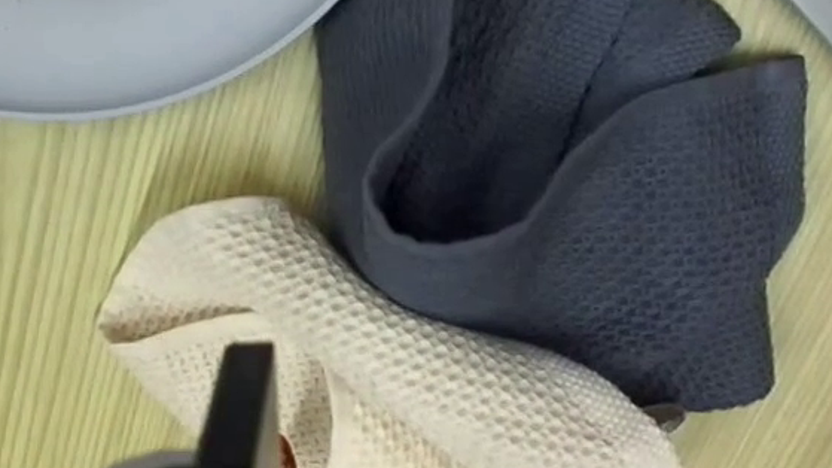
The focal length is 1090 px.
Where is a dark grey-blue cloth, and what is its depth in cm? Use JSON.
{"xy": [570, 167], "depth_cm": 32.3}
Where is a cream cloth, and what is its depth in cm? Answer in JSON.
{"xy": [484, 461], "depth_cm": 35.2}
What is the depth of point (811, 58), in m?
0.373
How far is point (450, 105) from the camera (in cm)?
35.7
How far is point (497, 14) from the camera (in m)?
0.349
